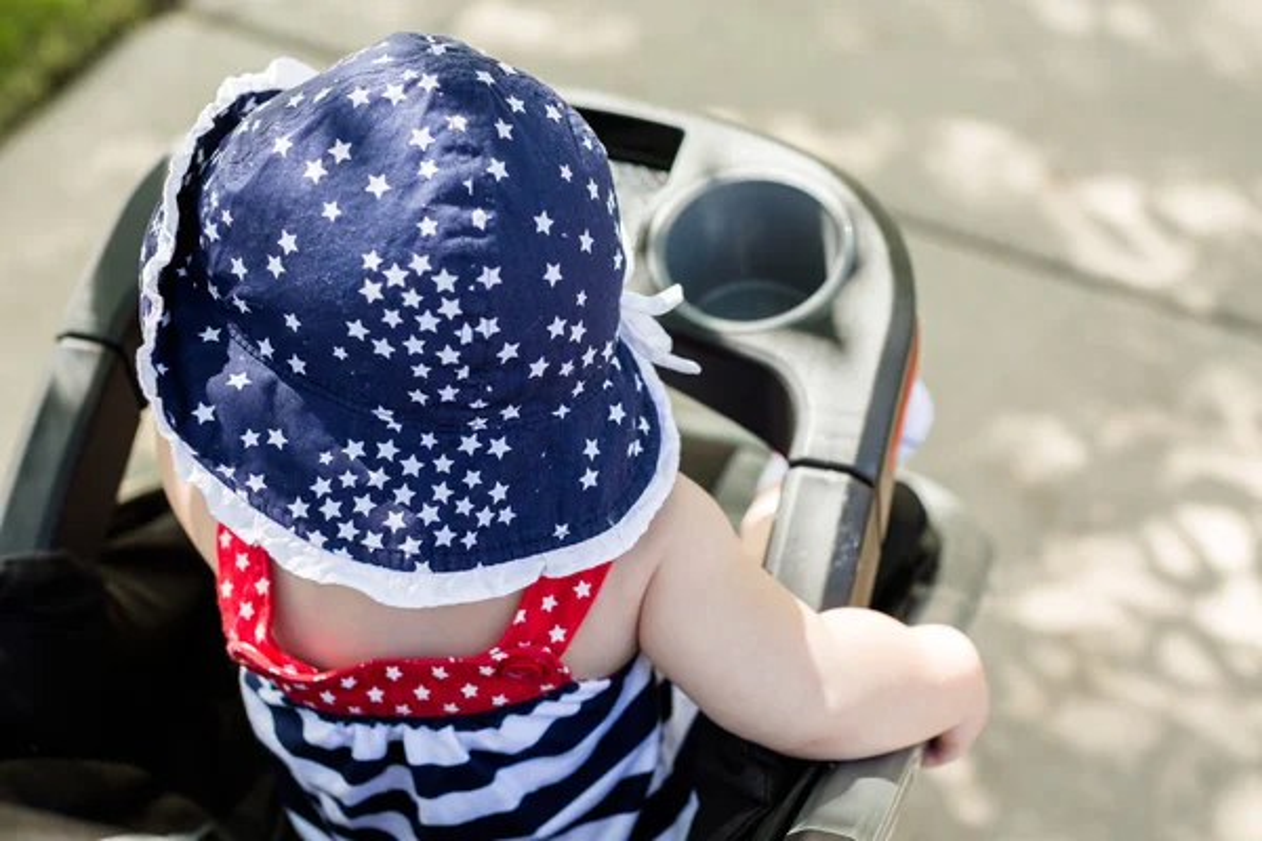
Input: Check which of the cup holder and the navy blue sun hat is farther from the camera. Reply in plain English.
Output: The cup holder lies farther out.
Input: How wide does the navy blue sun hat measure? (in inches) Reply in plain English.
Output: Around 8 inches across.
Input: Across, is the cup holder bigger than 2 inches? (yes/no)
Output: yes
